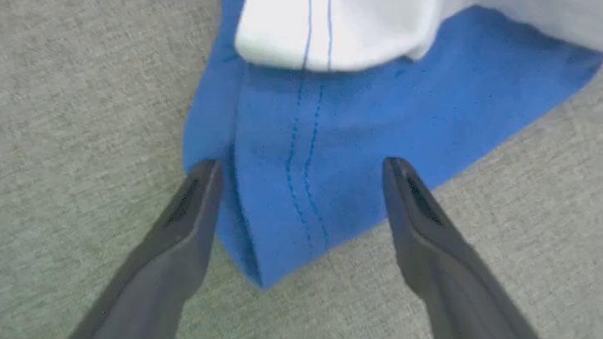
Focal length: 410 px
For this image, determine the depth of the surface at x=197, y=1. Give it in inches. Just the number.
4.8
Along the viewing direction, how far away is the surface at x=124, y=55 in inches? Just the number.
4.6
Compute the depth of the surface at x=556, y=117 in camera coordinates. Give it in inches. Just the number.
5.9
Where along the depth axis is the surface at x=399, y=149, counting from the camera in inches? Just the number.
4.9
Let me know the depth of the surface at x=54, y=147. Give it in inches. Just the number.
4.4
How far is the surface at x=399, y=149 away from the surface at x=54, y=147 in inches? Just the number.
3.9
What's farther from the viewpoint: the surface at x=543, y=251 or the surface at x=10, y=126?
surface at x=543, y=251
